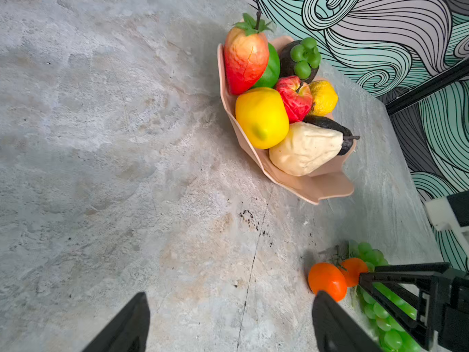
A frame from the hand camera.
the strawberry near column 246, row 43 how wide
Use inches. 1.9in
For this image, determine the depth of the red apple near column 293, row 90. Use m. 0.310m
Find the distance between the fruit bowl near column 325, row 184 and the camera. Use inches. 12.4in
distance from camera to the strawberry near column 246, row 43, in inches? 9.2in
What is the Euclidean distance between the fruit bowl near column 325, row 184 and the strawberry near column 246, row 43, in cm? 19.8cm
